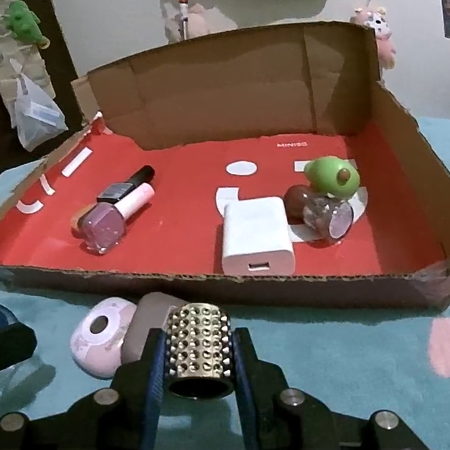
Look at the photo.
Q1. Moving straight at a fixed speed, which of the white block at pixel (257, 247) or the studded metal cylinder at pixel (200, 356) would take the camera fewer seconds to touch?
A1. the studded metal cylinder

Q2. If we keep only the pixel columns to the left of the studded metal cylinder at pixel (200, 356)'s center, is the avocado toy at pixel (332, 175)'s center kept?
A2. no

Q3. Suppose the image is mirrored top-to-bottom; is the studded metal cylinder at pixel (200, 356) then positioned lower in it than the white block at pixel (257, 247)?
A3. no

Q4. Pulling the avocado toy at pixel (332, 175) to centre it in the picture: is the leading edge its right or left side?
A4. left

